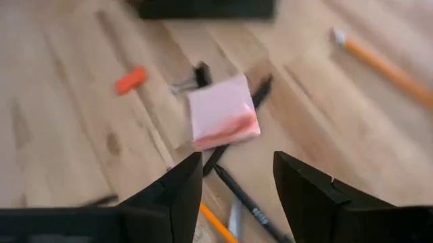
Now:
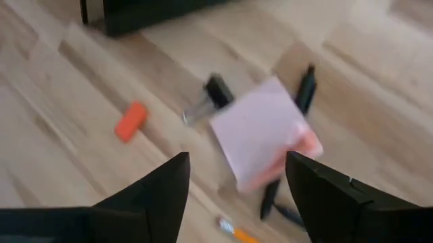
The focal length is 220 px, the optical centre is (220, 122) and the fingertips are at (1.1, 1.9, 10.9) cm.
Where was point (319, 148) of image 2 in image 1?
[258, 130]
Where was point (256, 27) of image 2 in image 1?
[243, 40]
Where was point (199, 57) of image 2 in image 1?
[197, 48]
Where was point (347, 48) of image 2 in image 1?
[297, 72]
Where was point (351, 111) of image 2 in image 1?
[287, 113]
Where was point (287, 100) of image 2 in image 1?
[247, 94]
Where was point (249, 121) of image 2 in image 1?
[217, 101]
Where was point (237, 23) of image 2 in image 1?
[231, 33]
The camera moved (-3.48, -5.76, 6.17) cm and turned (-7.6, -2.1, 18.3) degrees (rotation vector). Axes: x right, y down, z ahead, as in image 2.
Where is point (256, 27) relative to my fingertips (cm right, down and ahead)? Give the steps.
Match in image 1: (243, 40)
Lens distortion: small
Corrected for the turn = (243, 40) rotated by (7.6, 2.1, -18.3) degrees = (219, 0)
Disparity in x = 219 − 256 = -37 px
Pixels from centre = 219 − 220 = -1 px
Depth = (focal length × move right − pixels from centre × move ahead) / disparity = (220 × (-3.48) − (-1) × 6.17) / (-37) = (-765.6 − (-6.17)) / (-37) = -759.43 / (-37) = 20.5 cm
Right of the camera = (x − centre x) × depth / focal length = (256 − 220) × 20.5 / 220 = 3.4 cm
Down from the camera = (y − centre y) × depth / focal length = (27 − 122) × 20.5 / 220 = -8.9 cm
From the fingertips = (right, down, depth) − fingertips = (3.4, -8.9, 20.5) − (1.1, 1.9, 10.9) = (2.3, -10.8, 9.6) cm
Is that point where the fingertips would close? no
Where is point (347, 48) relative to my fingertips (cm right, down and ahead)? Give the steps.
Match in image 1: (297, 72)
Lens distortion: small
Corrected for the turn = (297, 72) rotated by (7.6, 2.1, -18.3) degrees = (284, 15)
Disparity in x = 284 − 347 = -63 px
Pixels from centre = 284 − 220 = 64 px
Depth = (focal length × move right − pixels from centre × move ahead) / disparity = (220 × (-3.48) − 64 × 6.17) / (-63) = (-765.6 − 394.88) / (-63) = -1160.48 / (-63) = 18.4 cm
Right of the camera = (x − centre x) × depth / focal length = (347 − 220) × 18.4 / 220 = 10.6 cm
Down from the camera = (y − centre y) × depth / focal length = (48 − 122) × 18.4 / 220 = -6.2 cm
From the fingertips = (right, down, depth) − fingertips = (10.6, -6.2, 18.4) − (1.1, 1.9, 10.9) = (9.5, -8.1, 7.5) cm
Is that point where the fingertips would close? no
